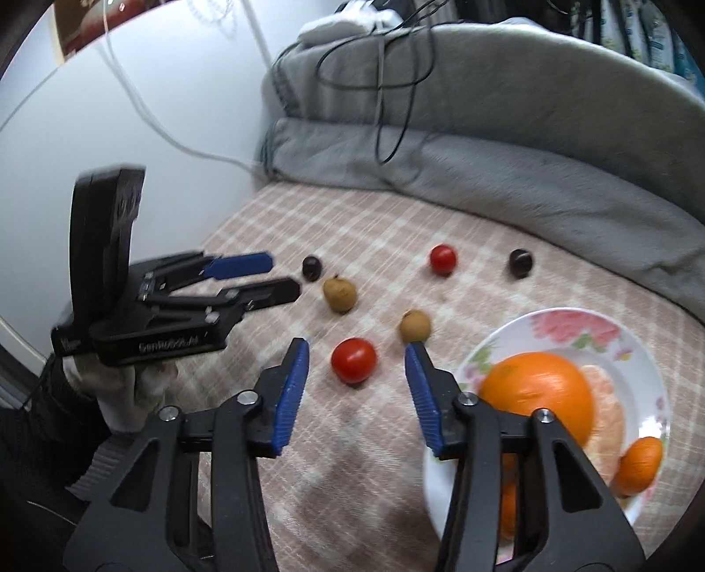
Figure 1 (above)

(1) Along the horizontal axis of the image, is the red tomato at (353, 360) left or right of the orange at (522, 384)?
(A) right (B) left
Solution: (B) left
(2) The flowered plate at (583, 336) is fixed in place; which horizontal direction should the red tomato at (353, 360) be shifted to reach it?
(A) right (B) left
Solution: (A) right
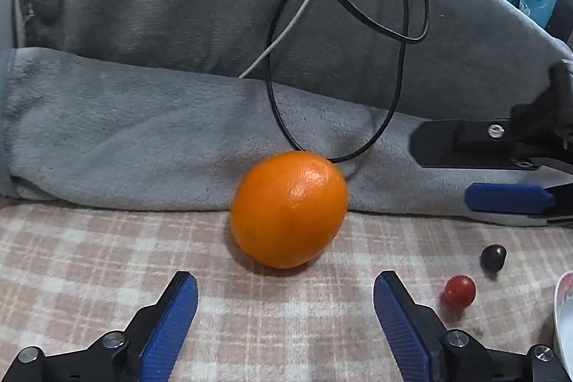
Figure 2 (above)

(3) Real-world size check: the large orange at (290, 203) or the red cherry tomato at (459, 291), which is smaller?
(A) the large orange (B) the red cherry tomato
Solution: (B) the red cherry tomato
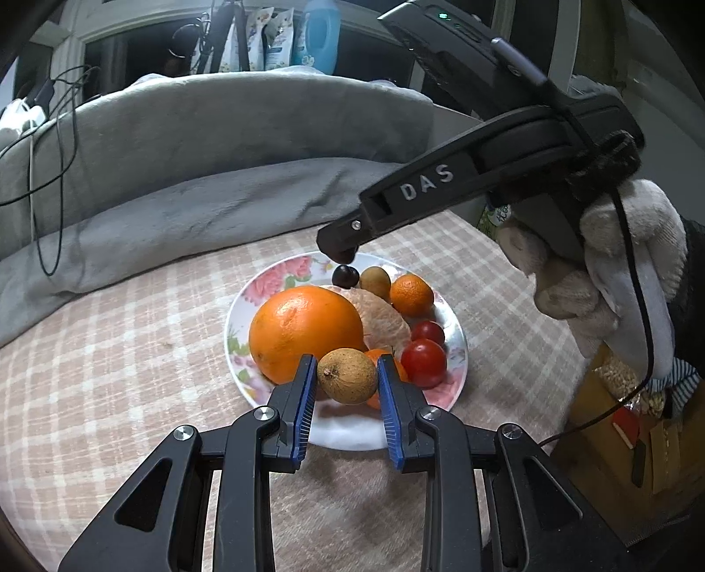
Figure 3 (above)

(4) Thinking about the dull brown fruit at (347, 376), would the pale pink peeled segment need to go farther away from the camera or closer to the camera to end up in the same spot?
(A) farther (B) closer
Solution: (B) closer
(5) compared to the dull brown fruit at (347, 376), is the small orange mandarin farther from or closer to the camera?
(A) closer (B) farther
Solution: (B) farther
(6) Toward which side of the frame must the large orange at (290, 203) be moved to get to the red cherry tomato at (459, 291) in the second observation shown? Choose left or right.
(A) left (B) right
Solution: (B) right
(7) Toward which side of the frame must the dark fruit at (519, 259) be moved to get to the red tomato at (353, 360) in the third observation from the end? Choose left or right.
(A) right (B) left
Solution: (B) left
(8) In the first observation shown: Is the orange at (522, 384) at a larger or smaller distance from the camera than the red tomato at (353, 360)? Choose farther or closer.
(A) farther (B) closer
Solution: (B) closer
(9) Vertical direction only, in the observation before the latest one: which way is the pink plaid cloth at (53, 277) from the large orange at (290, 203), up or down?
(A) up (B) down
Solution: (B) down
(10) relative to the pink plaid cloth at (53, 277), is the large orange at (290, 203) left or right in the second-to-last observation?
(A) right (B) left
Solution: (A) right
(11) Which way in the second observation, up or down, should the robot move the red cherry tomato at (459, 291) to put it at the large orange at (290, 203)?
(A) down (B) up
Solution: (B) up
